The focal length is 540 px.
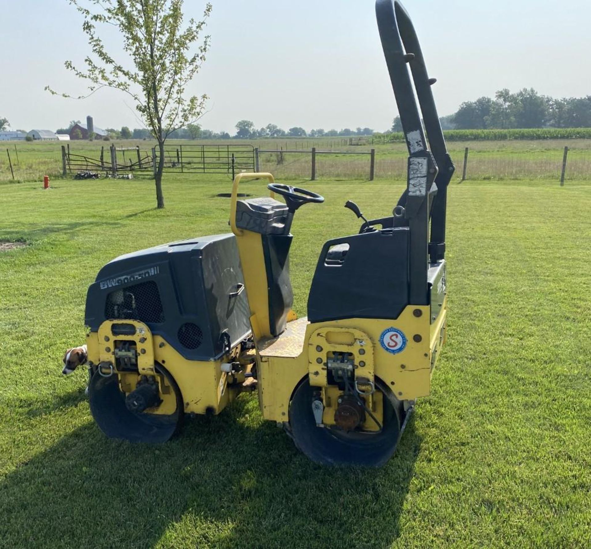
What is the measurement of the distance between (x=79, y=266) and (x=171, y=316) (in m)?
5.23

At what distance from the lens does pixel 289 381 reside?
3.07m

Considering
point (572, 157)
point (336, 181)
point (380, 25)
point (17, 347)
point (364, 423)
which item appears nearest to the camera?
point (380, 25)

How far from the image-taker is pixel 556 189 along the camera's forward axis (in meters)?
17.7

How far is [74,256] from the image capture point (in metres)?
8.45

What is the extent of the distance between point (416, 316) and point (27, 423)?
2737 mm

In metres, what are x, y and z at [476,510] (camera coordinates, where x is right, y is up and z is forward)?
(0.91, -1.19, 2.73)

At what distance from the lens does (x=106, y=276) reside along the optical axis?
336 cm

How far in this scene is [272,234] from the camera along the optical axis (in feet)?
10.3

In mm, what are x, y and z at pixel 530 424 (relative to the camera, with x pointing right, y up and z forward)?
(1523, -976, 3518)

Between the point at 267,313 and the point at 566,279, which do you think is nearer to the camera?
the point at 267,313

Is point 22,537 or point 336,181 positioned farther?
point 336,181

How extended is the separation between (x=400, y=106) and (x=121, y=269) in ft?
6.22

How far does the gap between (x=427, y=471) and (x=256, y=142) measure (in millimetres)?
74628

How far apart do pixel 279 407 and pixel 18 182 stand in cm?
2212

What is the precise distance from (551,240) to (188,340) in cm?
790

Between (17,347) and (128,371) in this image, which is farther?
(17,347)

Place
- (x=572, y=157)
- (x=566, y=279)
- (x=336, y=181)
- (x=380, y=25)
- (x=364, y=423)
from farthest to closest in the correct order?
(x=572, y=157), (x=336, y=181), (x=566, y=279), (x=364, y=423), (x=380, y=25)

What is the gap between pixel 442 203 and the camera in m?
3.45

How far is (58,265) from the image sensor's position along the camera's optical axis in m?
7.88

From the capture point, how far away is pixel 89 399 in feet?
11.5

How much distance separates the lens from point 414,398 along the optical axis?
283 cm

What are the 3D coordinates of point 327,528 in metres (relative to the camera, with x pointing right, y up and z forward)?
(0.16, -1.22, 2.61)
